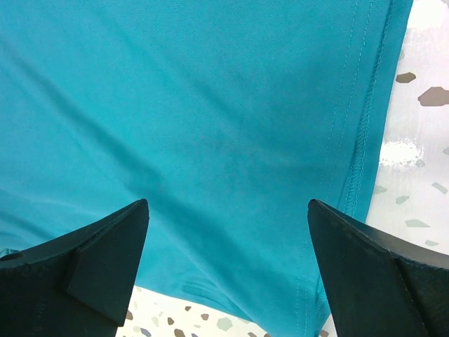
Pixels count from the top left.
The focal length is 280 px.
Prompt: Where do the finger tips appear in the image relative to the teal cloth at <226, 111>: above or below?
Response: Below.

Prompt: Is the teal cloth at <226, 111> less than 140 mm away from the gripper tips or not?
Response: Yes.

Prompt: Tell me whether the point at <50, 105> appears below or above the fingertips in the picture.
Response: Above.

